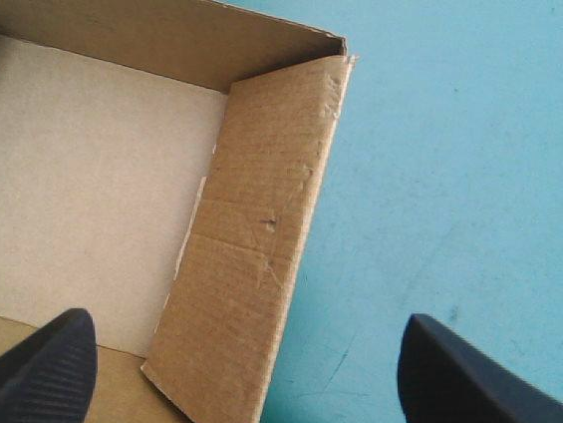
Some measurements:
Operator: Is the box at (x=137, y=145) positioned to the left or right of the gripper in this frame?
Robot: left
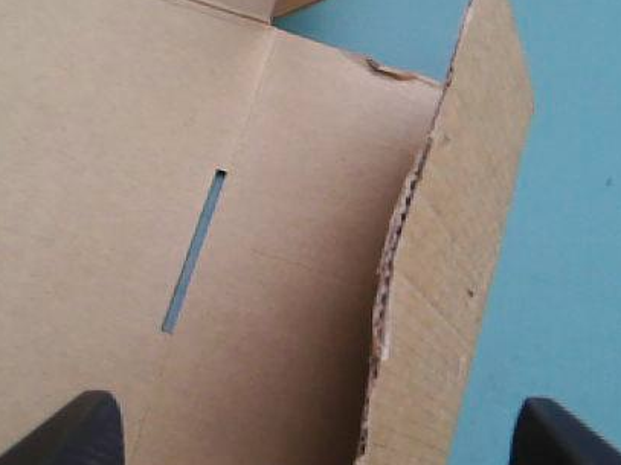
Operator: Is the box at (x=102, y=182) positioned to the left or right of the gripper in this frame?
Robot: left
